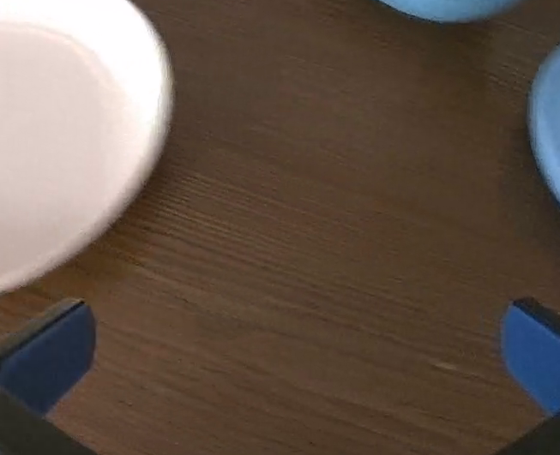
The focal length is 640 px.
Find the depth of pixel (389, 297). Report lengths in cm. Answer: The depth is 28.2 cm.
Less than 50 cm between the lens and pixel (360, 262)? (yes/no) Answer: yes
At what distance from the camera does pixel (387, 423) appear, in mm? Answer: I'd estimate 254 mm.
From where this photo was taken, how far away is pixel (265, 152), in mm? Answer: It's 313 mm away.
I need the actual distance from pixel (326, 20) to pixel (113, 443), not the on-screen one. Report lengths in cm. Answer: About 26.0 cm, straight-line.
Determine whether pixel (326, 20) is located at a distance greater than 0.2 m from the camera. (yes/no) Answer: yes
